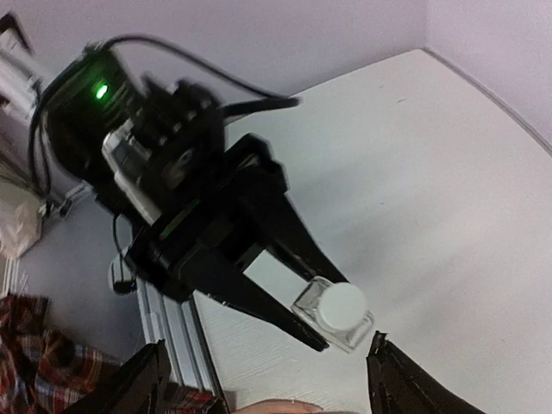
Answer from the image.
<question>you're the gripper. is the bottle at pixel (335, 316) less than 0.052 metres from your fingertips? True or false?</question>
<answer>True</answer>
